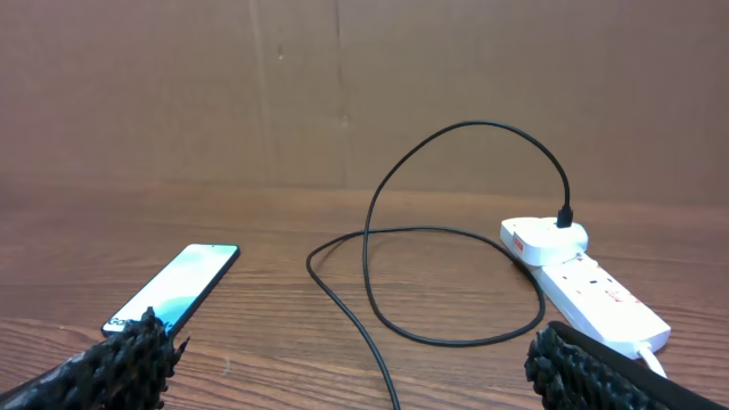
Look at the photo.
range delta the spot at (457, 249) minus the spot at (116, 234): -80mm
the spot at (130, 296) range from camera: 406mm
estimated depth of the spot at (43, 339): 353mm
